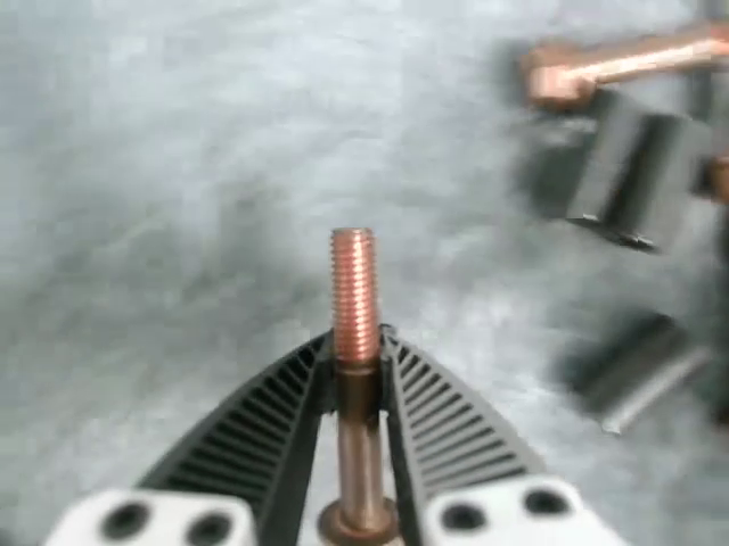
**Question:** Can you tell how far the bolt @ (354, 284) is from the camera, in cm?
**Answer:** 11.3 centimeters.

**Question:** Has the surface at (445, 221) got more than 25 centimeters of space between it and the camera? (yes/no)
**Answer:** No.

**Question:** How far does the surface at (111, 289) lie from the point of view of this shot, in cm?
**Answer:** 16.5 centimeters.

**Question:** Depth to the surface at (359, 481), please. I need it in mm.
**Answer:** 116 millimeters.

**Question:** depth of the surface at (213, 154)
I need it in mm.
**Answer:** 160 millimeters.

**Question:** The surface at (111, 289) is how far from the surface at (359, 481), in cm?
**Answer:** 10.2 centimeters.

